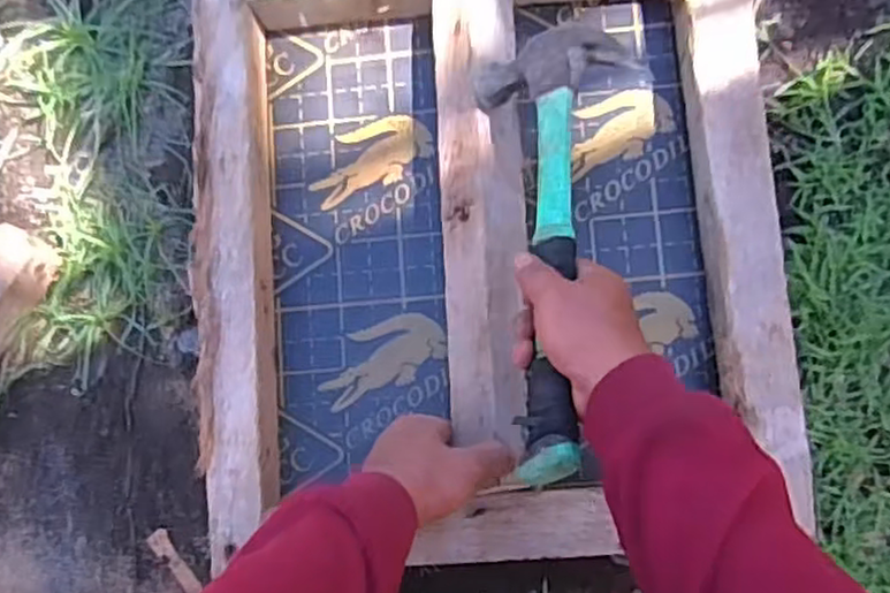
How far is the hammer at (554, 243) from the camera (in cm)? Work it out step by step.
Edges: (583, 20), (517, 482)
Physical span across the line of sight ≈ 29.4 cm
Apparent span = √((583 − 517)² + (482 − 20)²) = 467 px
Focal length ≈ 800 px
Distance from the camera = focal length × physical span / apparent span = 800 × 29.4 / 467 = 50.4 cm
